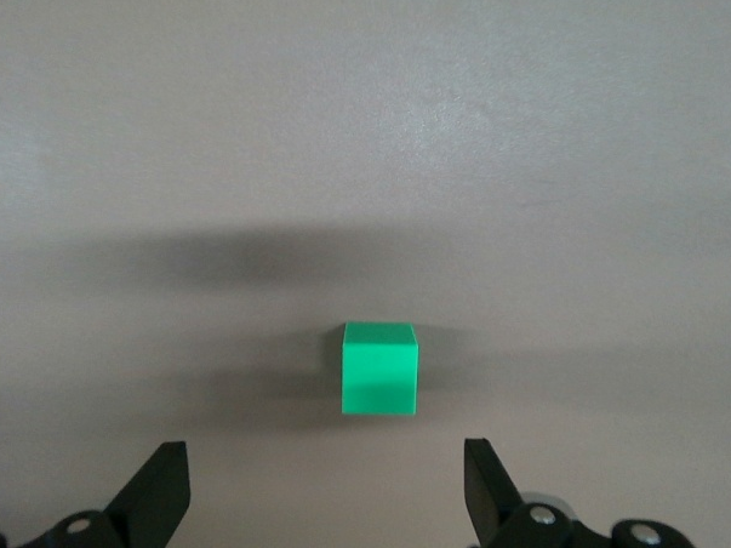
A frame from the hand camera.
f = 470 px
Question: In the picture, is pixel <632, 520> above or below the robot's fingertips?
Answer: below

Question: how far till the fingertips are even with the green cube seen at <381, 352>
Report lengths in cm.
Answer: 5.5 centimetres

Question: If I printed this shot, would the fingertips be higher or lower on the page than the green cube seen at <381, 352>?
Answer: lower

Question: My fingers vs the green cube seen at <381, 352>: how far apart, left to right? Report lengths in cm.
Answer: right 2.2 centimetres

